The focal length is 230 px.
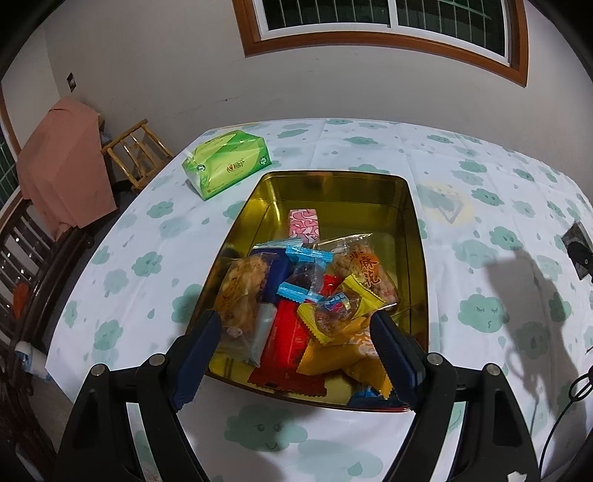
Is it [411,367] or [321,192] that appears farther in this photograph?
[321,192]

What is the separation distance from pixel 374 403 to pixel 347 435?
42 millimetres

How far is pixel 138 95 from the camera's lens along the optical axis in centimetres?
106.4

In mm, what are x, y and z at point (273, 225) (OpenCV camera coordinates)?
(-28, -34, 284)

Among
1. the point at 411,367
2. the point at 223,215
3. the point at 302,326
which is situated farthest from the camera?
the point at 223,215

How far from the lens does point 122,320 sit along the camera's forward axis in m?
0.224

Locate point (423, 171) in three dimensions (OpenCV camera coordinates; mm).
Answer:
(213, -134, 321)

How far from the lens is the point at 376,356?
0.442ft

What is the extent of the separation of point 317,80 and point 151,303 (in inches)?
46.38

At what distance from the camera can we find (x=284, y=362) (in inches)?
6.47

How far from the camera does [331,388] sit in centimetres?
15.6

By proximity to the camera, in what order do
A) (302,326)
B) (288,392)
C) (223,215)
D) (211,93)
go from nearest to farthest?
1. (288,392)
2. (302,326)
3. (223,215)
4. (211,93)

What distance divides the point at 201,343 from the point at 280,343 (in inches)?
4.05

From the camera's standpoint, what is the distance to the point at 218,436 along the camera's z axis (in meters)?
0.139

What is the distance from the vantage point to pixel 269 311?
0.597 ft

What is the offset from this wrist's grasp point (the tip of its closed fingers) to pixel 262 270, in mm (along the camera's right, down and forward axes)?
(-29, -19, 66)

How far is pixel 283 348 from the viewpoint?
0.172 m

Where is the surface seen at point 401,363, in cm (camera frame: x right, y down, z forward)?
(3.9, 4.1, 7.0)

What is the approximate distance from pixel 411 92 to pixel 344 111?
1.223 feet

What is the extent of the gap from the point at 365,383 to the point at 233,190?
0.327 m

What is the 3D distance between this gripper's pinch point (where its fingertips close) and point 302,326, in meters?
0.059

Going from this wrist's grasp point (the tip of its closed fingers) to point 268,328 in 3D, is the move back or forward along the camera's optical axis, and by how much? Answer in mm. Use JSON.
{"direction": "forward", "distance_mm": 46}

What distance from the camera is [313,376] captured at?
15.5 cm

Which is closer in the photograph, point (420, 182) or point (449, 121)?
point (420, 182)

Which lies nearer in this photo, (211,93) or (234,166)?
(234,166)

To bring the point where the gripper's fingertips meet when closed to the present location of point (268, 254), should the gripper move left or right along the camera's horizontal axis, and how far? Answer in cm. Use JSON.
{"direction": "left", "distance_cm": 2.3}

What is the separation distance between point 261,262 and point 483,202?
1.118 feet
